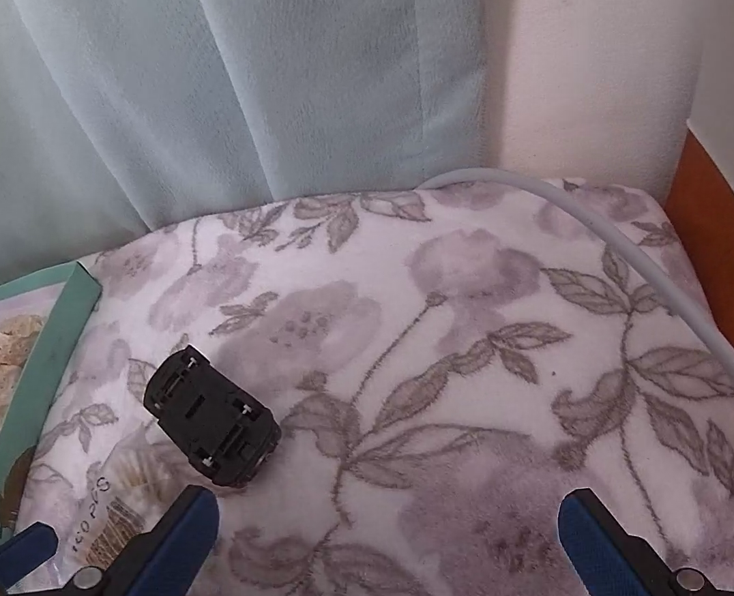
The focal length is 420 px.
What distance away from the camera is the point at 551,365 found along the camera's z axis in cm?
15.4

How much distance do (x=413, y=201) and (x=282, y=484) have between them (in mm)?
162

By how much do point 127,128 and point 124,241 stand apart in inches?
4.37

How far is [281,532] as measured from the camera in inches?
5.32

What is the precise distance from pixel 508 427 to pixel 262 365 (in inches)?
4.38

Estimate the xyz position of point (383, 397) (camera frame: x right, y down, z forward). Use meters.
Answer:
(0.007, 0.039, 0.162)

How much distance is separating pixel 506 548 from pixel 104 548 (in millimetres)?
148

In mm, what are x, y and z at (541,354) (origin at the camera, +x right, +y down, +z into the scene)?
(70, 21, 158)

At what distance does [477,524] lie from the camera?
12.2 cm

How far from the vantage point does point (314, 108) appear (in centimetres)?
20.2

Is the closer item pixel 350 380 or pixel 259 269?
pixel 350 380

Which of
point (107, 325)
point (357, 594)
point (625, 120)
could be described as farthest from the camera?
point (107, 325)

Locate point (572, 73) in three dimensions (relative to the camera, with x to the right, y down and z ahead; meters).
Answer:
(0.109, -0.129, 0.188)

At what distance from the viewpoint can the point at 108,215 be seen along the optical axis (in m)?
0.271

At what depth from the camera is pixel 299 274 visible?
0.219 meters

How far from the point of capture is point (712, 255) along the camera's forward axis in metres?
0.154

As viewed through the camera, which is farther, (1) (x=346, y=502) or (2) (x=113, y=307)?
(2) (x=113, y=307)

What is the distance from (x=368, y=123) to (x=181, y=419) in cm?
17.0

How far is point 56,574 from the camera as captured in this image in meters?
0.134

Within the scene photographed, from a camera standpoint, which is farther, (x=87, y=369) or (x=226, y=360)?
(x=87, y=369)

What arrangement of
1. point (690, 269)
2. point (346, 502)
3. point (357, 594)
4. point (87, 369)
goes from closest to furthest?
1. point (357, 594)
2. point (346, 502)
3. point (690, 269)
4. point (87, 369)

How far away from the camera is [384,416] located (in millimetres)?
157

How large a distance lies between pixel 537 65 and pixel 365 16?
97 mm
